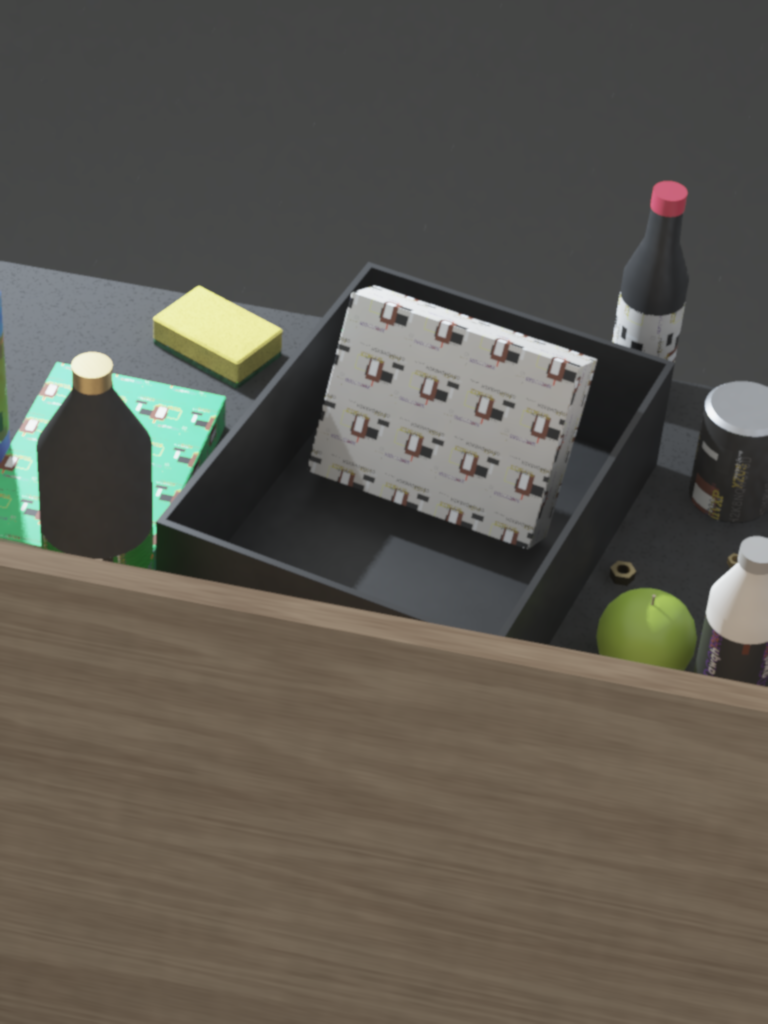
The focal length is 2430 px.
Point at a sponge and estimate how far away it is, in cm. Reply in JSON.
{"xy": [217, 337], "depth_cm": 227.7}
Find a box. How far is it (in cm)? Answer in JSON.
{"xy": [450, 415], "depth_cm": 208.9}
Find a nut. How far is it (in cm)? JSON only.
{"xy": [624, 569], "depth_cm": 211.6}
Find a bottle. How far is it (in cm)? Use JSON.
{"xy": [738, 620], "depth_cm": 189.8}
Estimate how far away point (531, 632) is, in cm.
196.9
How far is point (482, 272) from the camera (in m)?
3.864
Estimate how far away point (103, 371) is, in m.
1.793
